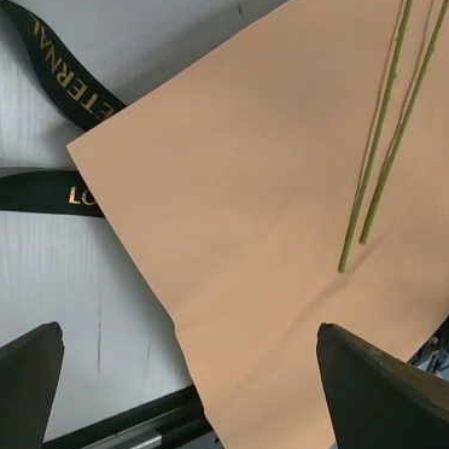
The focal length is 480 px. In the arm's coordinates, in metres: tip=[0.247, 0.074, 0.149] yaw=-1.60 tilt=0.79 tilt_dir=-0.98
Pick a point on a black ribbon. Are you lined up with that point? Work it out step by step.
Black ribbon: pixel (79, 97)
Spot straight below the gripper: (20, 222)
Offset right in the image ≈ 0.036 m
Offset up in the image ≈ 0.057 m
Image right, in the arm's axes = (cos(yaw), sin(yaw)) = (cos(-1.60), sin(-1.60)) = (-0.029, -1.000)
Image up, in the arm's axes = (-sin(yaw), cos(yaw)) = (1.000, -0.029)
Move = offset right × image right + offset up × image up = 0.036 × (-0.029, -1.000) + 0.057 × (1.000, -0.029) = (0.056, -0.038) m
New position = tip + move = (0.247, 0.074) + (0.056, -0.038) = (0.303, 0.036) m
Length of the move = √(0.056² + (-0.038)²) = 0.068 m
Lined up (within 0.02 m)? 0.068 ≥ 0.02, so no
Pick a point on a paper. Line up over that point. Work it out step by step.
Paper: pixel (221, 179)
Spot straight below the gripper: (20, 222)
Offset right in the image ≈ 0.126 m
Offset up in the image ≈ 0.003 m
Image right, in the arm's axes = (cos(yaw), sin(yaw)) = (cos(-1.60), sin(-1.60)) = (-0.029, -1.000)
Image up, in the arm's axes = (-sin(yaw), cos(yaw)) = (1.000, -0.029)
Move = offset right × image right + offset up × image up = 0.126 × (-0.029, -1.000) + 0.003 × (1.000, -0.029) = (-0.001, -0.126) m
New position = tip + move = (0.247, 0.074) + (-0.001, -0.126) = (0.246, -0.052) m
Length of the move = √((-0.001)² + (-0.126)²) = 0.126 m
Lined up to begin with (within 0.02 m)? 0.126 ≥ 0.02, so no
